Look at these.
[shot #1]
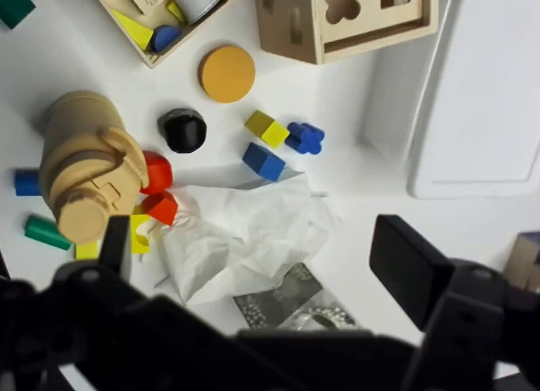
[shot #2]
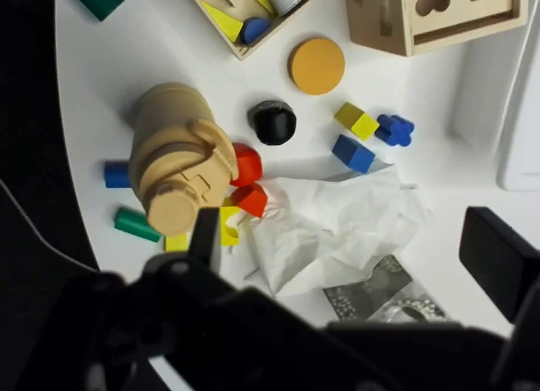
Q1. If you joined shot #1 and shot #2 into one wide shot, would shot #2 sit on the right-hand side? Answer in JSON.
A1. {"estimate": "no"}

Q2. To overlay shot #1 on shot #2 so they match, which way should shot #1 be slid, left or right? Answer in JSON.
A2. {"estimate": "right"}

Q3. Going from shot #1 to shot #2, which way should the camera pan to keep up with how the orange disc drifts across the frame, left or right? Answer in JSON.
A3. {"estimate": "right"}

